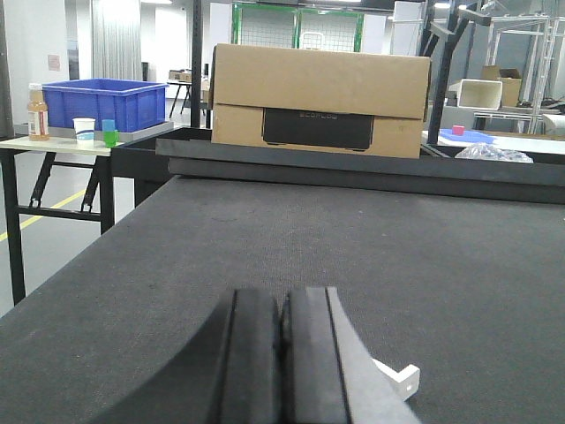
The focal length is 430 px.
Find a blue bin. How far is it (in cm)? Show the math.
Location: (134, 103)
Opposite edges: (45, 100), (164, 108)
Span in pixels = sqrt((164 - 45)^2 + (108 - 100)^2) = 119 px
True span ≈ 45.2 cm
Depth = focal length * true span / span in pixels = 430 * 45.2 / 119 = 163.3 cm
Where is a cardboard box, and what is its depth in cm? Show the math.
Location: (357, 103)
Opposite edges: (315, 149), (322, 51)
Span in pixels = sqrt((322 - 315)^2 + (149 - 51)^2) = 98 px
True span ≈ 21.3 cm
Depth = focal length * true span / span in pixels = 430 * 21.3 / 98 = 93.5 cm
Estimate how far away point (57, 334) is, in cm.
40.2
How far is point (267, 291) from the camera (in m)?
0.496
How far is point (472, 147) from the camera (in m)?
1.715
